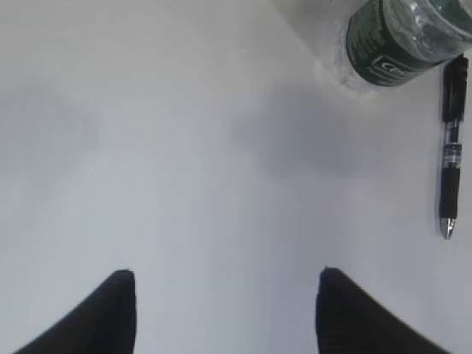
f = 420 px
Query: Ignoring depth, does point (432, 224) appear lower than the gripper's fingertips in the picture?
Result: Nope
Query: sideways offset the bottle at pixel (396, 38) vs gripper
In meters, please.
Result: 0.098m to the right
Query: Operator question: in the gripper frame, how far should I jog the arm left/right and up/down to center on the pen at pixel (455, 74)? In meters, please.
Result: 0.177m to the right, 0.038m up
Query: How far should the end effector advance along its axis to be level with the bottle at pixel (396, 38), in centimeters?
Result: 15.7cm
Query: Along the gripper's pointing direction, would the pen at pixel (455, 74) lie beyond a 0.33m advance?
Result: Nope
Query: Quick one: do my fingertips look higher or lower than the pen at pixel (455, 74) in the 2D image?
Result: Lower
